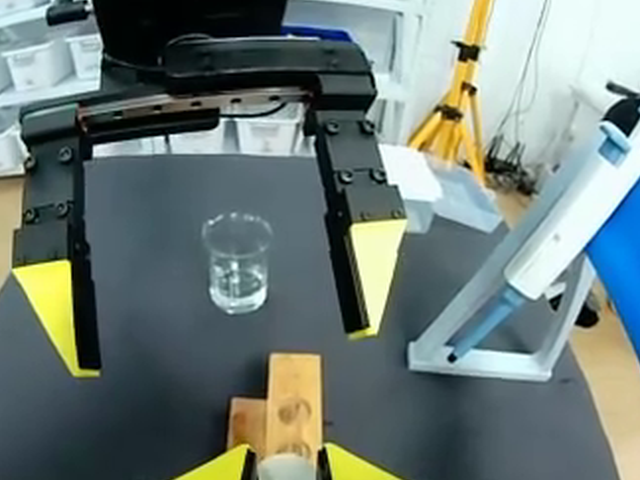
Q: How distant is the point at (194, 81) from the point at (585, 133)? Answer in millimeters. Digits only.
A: 2620
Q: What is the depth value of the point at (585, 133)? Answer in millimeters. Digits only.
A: 2084
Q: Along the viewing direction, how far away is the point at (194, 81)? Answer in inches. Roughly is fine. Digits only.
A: 5
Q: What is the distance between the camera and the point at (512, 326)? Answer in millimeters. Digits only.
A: 443
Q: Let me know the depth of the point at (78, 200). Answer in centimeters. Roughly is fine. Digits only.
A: 12
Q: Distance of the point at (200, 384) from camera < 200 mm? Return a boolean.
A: False
